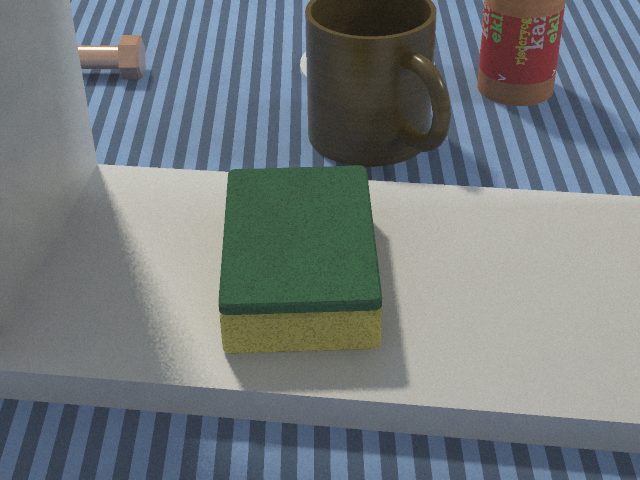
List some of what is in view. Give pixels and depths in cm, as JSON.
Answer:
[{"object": "sponge", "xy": [299, 261], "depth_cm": 45.4}]

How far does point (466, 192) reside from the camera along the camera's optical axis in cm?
54.6

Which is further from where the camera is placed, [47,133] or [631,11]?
[631,11]

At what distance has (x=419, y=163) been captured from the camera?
1.969ft

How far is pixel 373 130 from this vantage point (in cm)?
58.4

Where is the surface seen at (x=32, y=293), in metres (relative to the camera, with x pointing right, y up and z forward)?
(-0.133, -0.025, 0.484)

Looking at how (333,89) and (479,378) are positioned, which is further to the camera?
(333,89)

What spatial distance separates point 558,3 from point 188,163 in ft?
0.78

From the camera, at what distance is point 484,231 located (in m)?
0.52

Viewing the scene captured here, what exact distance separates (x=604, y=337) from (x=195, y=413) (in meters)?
0.18

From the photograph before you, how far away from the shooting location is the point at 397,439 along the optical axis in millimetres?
431

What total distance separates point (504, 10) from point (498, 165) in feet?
0.32

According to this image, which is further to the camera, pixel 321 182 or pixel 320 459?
pixel 321 182

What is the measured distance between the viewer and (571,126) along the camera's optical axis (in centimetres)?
63.1

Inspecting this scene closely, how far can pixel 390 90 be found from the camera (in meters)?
0.57

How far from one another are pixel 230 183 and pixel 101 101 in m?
0.20

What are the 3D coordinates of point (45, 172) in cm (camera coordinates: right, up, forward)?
(-13.1, 3.2, 50.0)

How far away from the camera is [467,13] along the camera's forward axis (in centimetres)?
76.2
